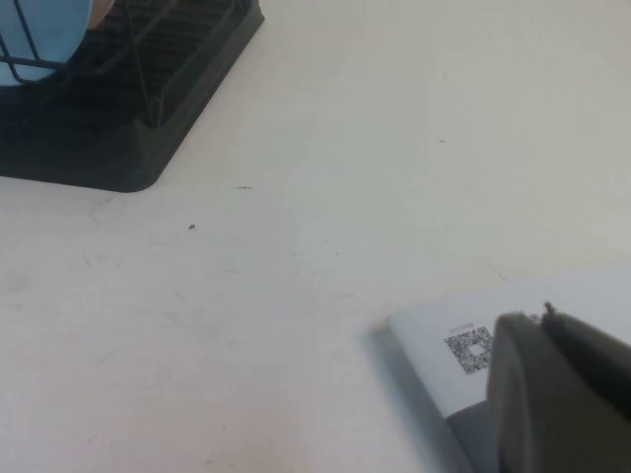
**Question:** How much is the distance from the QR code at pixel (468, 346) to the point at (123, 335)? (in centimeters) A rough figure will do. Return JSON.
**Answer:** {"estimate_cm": 16}

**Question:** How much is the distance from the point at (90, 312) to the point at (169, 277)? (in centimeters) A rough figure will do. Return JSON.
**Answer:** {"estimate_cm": 4}

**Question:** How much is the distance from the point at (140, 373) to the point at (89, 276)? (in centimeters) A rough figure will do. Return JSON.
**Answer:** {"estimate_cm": 7}

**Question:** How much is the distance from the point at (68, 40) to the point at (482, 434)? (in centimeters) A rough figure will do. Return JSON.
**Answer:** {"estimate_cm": 36}

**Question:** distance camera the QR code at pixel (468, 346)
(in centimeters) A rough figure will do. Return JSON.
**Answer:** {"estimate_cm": 26}

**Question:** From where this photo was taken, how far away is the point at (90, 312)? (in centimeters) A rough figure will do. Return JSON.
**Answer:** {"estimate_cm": 29}

